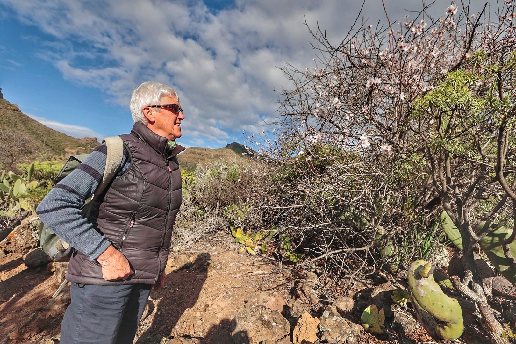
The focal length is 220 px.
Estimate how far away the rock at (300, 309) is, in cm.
245.3
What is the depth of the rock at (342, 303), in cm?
239.6
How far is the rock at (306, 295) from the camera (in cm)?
268.3
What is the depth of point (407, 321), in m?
2.09
